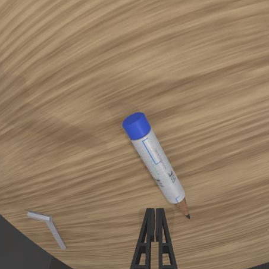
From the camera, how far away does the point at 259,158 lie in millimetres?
152

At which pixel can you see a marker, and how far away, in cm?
(155, 159), 14.4 cm

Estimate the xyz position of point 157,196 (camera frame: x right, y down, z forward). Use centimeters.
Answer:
(2.1, 5.7, 18.8)

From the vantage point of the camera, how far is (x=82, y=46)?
12.2 cm

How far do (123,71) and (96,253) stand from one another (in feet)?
0.888

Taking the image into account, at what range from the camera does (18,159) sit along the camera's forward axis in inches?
7.31

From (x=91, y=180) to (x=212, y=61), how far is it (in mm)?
140

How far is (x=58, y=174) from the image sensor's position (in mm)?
188

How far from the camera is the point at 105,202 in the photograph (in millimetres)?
202

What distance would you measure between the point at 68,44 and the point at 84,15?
2.2cm

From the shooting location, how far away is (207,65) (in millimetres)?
119

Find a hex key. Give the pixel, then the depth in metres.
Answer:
[50, 224], 0.232 metres

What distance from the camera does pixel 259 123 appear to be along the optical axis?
0.135 m

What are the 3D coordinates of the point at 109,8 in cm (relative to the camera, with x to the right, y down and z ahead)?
(-1.7, -7.4, 10.8)

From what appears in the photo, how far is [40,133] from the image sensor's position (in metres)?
0.164
